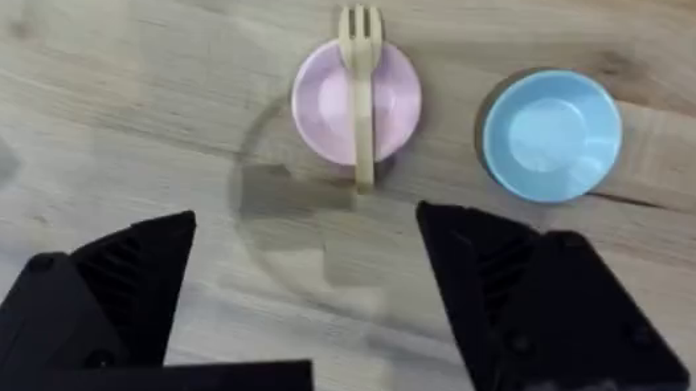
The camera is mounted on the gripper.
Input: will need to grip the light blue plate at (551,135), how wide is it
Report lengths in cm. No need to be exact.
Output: 8 cm, roughly.
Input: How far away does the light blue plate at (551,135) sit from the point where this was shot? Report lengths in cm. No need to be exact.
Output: That's 29 cm.
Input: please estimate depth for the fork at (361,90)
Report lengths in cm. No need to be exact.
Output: It's about 30 cm away.
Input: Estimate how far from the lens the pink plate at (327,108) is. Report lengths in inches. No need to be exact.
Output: 12 in.
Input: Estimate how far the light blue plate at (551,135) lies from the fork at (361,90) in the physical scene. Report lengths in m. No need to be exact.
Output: About 0.12 m.
